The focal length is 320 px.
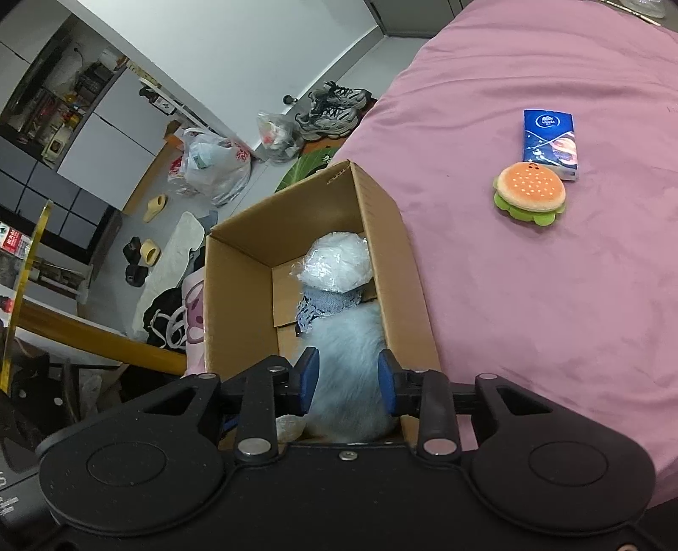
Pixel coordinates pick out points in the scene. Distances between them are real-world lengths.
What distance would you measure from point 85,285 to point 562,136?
3.035 m

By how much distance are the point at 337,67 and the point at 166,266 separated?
119.1 centimetres

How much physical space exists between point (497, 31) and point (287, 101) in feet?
3.348

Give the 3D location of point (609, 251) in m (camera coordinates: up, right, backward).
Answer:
(0.021, 0.199, -0.180)

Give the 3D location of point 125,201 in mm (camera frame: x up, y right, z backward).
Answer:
(563, -1608, -1830)

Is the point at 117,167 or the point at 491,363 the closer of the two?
the point at 491,363

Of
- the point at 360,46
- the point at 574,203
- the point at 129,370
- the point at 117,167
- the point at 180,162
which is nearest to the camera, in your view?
the point at 574,203

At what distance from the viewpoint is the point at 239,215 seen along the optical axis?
0.256 m

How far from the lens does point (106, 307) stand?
5.420 ft

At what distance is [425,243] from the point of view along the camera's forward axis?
0.268 meters

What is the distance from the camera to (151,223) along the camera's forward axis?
160.3 centimetres

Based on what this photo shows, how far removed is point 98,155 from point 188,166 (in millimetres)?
1225

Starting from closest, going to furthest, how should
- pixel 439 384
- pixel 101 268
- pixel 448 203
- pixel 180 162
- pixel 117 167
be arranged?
pixel 439 384
pixel 448 203
pixel 180 162
pixel 117 167
pixel 101 268

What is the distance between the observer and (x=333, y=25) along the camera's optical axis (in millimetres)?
1047

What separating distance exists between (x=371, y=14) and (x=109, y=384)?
2.072m

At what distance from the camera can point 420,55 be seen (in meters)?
0.356

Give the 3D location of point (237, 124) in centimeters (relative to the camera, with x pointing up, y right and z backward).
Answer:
(59.9, -42.5, -106.8)

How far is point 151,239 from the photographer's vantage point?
5.025 ft

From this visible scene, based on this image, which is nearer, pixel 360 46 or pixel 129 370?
pixel 129 370

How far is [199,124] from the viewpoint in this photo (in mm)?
1147

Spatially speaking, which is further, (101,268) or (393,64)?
(101,268)

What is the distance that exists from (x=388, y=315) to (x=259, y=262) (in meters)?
0.194

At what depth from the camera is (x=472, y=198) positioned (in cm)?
25.5
